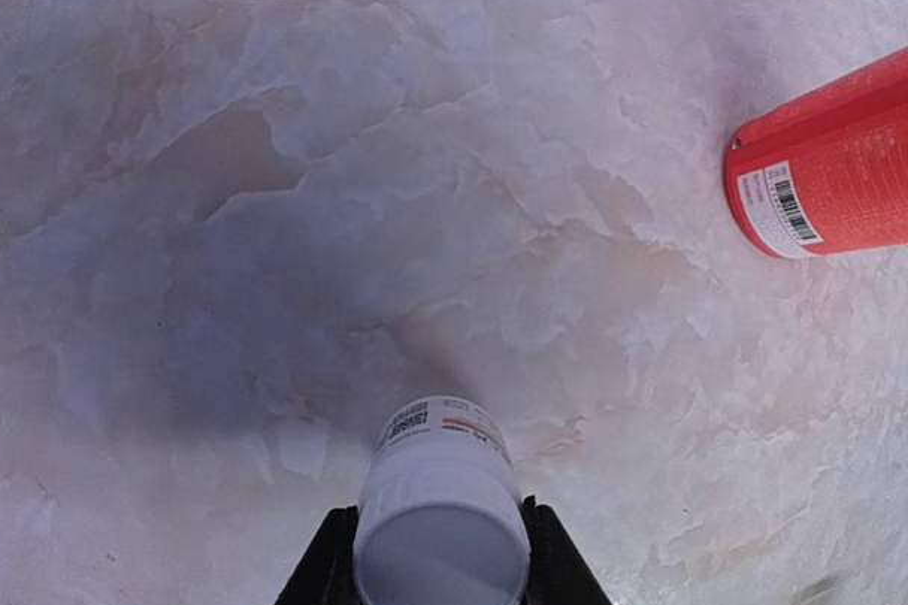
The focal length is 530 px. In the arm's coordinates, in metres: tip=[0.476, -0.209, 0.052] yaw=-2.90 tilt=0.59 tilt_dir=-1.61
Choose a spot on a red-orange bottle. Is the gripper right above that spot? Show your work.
Red-orange bottle: pixel (816, 171)
Going straight down, the gripper lands at: (438, 530)
Gap right in the image: about 0.107 m
Gap up in the image: about 0.079 m
Image right, in the arm's axes = (cos(yaw), sin(yaw)) = (cos(-2.90), sin(-2.90)) = (-0.971, -0.239)
Image up, in the arm's axes = (-sin(yaw), cos(yaw)) = (0.239, -0.971)
Move = gap right * image right + gap up * image up = 0.107 * (-0.971, -0.239) + 0.079 * (0.239, -0.971) = (-0.085, -0.102) m
Goal = tip + move = (0.476, -0.209) + (-0.085, -0.102) = (0.391, -0.311) m
Distance to move = sqrt((-0.085)^2 + (-0.102)^2) = 0.133 m
Lined up (within 0.02 m)? 0.133 >= 0.02, so no
